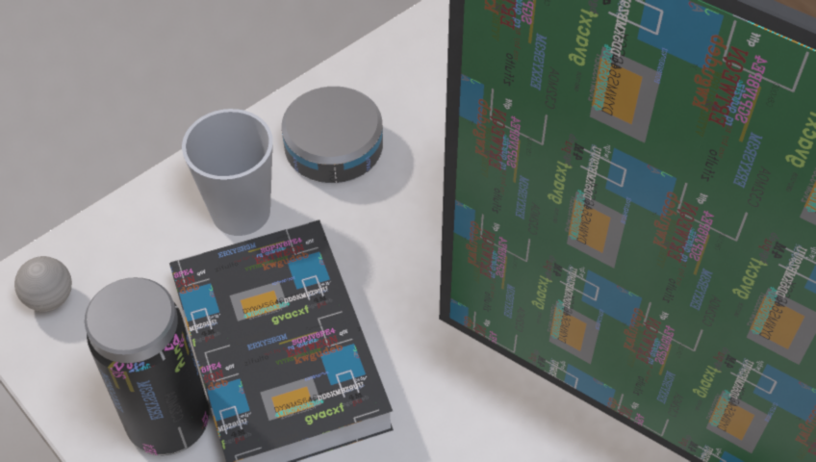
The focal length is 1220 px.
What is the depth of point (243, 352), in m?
0.897
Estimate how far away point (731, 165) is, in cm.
56.1
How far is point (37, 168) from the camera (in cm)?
201.9
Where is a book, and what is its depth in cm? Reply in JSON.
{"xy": [280, 347], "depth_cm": 89.9}
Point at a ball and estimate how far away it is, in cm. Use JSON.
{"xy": [42, 283], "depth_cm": 92.4}
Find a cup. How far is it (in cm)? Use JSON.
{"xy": [230, 155], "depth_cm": 99.0}
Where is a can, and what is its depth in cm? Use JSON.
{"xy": [332, 134], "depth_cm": 101.2}
